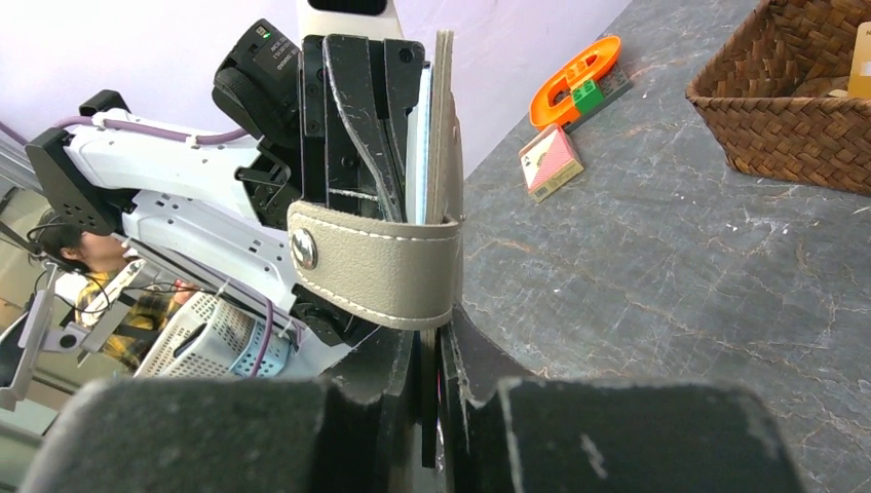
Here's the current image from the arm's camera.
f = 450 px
Relative to my fingers, the divided basket near x=790, y=133 is on my right.
In the left-right direction, the strap near x=376, y=264 is displaced from the claw by 10 mm to the left.
From the viewpoint of this photo, the divided basket near x=790, y=133 is 263 mm away.
